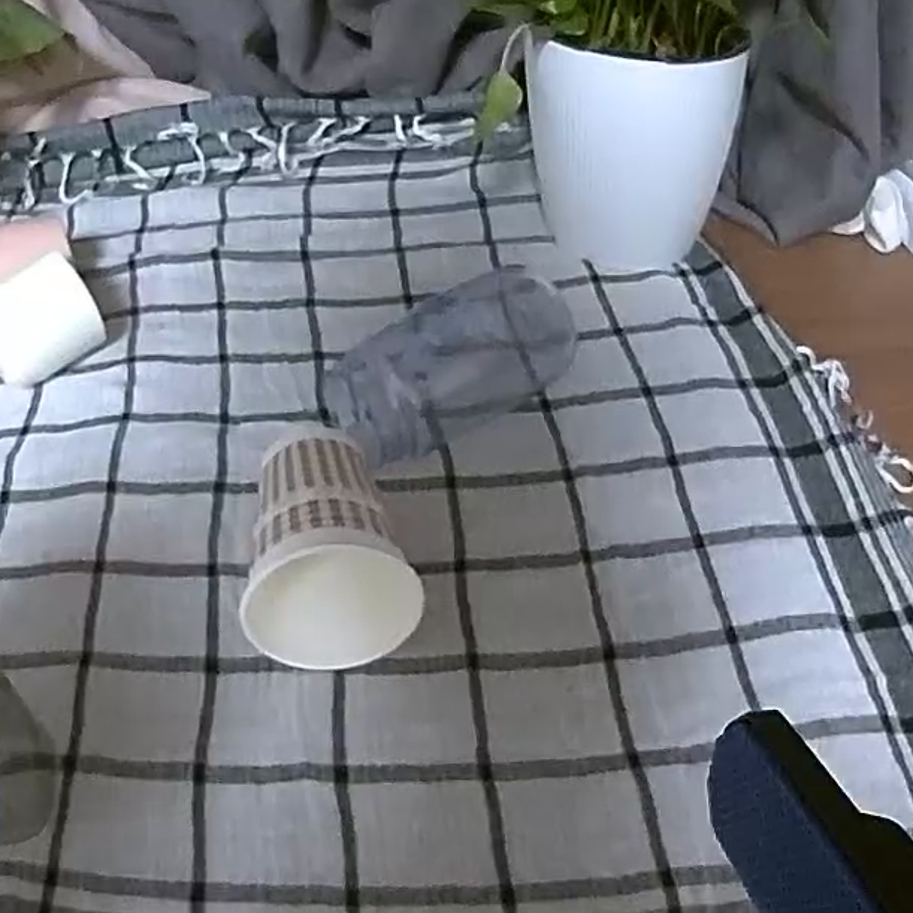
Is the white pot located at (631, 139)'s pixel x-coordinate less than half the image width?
No.
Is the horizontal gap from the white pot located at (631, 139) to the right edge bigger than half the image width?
No.
